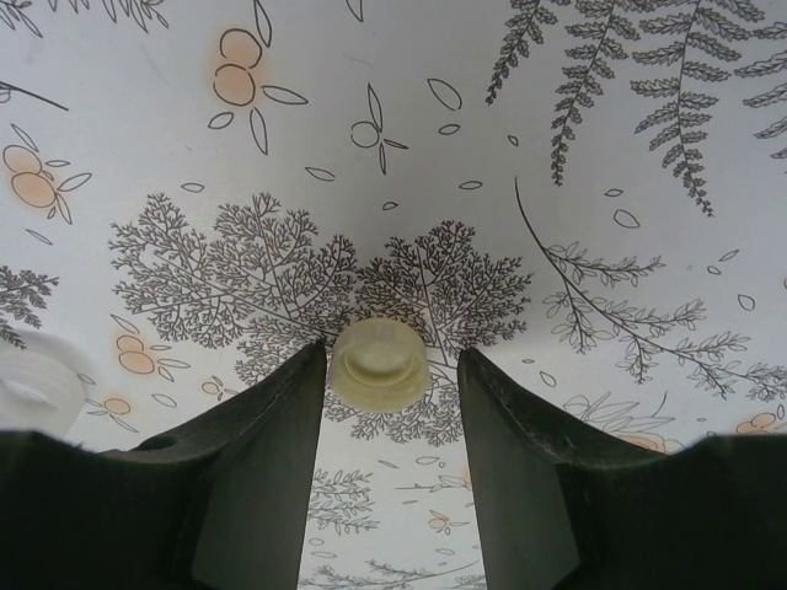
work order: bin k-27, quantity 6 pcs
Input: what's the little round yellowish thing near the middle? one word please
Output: cap
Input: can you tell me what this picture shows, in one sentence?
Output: a dark two-fingered gripper is over a pale surface printed with ferns, leaves and berries, with a small yellowish cap between its fingertips and a white round object at the left edge.
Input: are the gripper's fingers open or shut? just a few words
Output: open, with a gap between
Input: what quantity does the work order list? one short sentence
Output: the work order lists 6 pcs.
